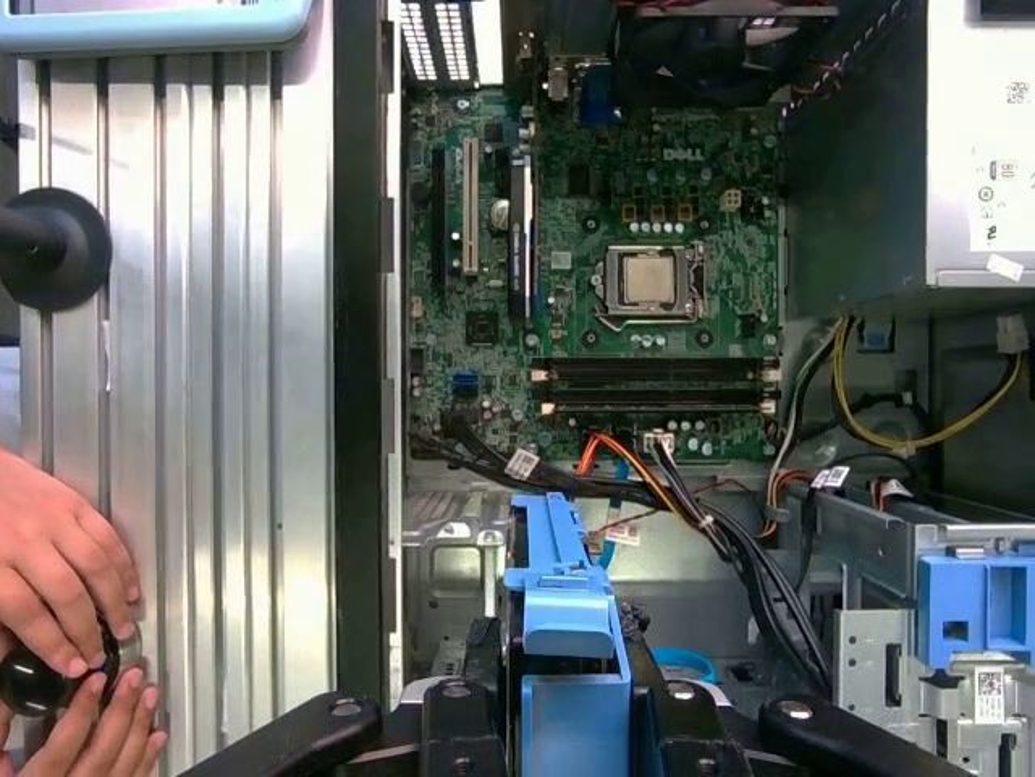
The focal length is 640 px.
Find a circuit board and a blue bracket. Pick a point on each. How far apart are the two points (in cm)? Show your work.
Circuit board: at (649, 327), depth: about 42.1 cm
Blue bracket: at (576, 719), depth: about 12.0 cm
Difference across the image: about 13.1 cm
Depth difference = 42.1 - 12.0 = 30.1 cm
Total distance = sqrt(difference across the image^2 + depth difference^2) = sqrt(13.1^2 + 30.1^2) = 32.8 cm
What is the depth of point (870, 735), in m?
0.099
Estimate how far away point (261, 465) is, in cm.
44.2
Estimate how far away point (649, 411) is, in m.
0.414
